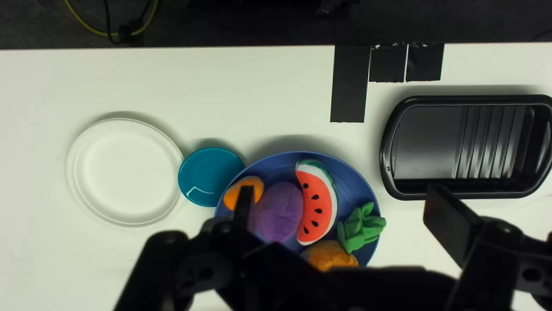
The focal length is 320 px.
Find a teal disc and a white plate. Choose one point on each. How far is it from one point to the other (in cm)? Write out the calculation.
Teal disc: pixel (209, 175), depth ≈ 47.2 cm
White plate: pixel (125, 172), depth ≈ 47.5 cm
Difference in the image plane ≈ 12.7 cm
Depth difference = 47.5 − 47.2 = 0.3 cm
Straight-line distance = √(difference in the image plane² + depth difference²) = √(12.7² + 0.3²) = 12.7 cm
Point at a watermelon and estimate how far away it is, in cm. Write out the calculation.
Pixel: (312, 207)
Opposite edges: (303, 203), (337, 202)
Apparent size = √((337 − 303)² + (203 − 202)²) = 34 px
Actual size ≈ 4.7 cm
Distance from the camera = focal length × actual size ÷ apparent size = 320 × 4.7 ÷ 34 = 44.2 cm
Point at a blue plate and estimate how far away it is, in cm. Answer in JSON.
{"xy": [353, 185], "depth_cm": 48.1}
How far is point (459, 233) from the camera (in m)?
0.129
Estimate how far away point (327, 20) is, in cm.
104.6
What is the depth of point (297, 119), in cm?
46.3
